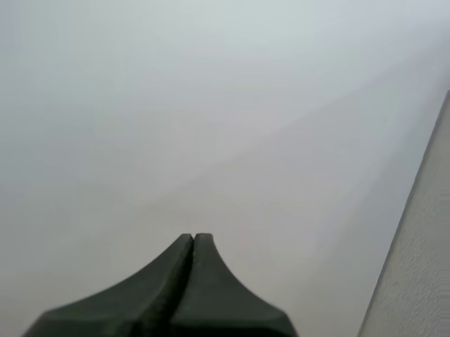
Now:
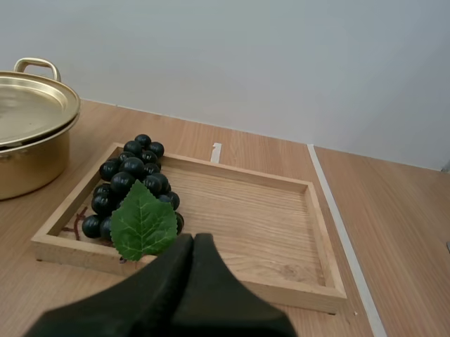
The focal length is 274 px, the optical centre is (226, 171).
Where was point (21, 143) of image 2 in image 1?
out of view
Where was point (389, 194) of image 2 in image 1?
out of view
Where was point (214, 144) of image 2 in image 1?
out of view
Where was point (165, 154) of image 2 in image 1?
out of view
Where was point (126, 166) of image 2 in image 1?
out of view
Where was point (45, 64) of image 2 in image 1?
out of view
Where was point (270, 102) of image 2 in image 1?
out of view
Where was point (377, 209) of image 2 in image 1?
out of view
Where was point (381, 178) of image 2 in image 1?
out of view
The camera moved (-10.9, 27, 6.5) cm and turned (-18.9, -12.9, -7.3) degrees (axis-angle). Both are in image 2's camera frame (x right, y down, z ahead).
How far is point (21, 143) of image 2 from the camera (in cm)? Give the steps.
Match in image 1: out of view, so can't triangulate
Depth ≈ 23.3 cm
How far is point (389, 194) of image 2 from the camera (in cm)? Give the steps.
Match in image 1: out of view, so can't triangulate
Depth ≈ 41.3 cm
